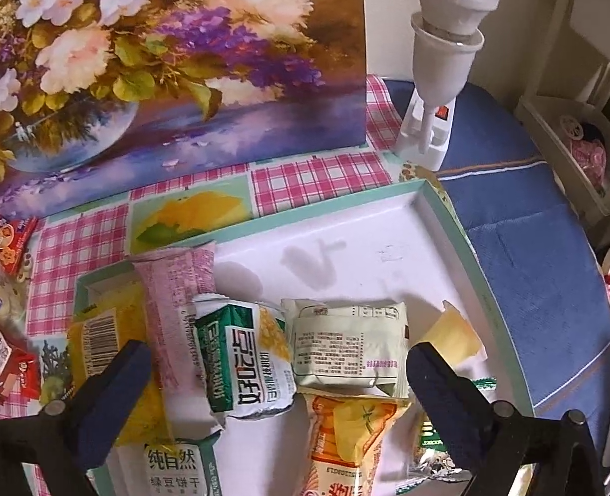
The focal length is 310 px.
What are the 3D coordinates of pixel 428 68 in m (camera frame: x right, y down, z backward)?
(0.064, -0.089, -0.126)

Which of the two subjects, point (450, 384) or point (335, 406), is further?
point (335, 406)

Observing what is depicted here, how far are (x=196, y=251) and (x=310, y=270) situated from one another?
0.083 metres

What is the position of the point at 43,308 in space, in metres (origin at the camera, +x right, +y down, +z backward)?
(-0.245, 0.057, -0.207)

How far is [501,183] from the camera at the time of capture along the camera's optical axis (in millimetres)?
268

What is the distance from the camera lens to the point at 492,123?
1.034 feet

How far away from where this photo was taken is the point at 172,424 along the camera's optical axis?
0.172 meters

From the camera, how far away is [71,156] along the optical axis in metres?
0.218

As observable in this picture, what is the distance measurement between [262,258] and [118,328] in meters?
0.115

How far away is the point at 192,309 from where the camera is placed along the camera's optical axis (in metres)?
0.172

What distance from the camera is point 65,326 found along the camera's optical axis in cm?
20.1

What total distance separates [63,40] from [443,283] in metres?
0.361

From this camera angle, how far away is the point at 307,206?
0.717 ft

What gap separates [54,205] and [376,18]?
0.422 meters

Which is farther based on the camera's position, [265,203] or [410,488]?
[265,203]

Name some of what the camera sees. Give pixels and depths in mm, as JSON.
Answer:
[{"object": "pink packet", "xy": [178, 299], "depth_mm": 173}, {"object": "green-and-white packet", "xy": [243, 361], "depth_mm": 147}, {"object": "white tray", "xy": [371, 225], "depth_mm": 241}, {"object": "white lamp", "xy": [445, 30], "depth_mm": 102}, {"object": "yellow packet", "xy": [106, 344], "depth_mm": 142}, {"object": "flower painting", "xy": [121, 40], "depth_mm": 164}]

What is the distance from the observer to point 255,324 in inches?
6.46

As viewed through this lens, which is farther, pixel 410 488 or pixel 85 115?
pixel 85 115
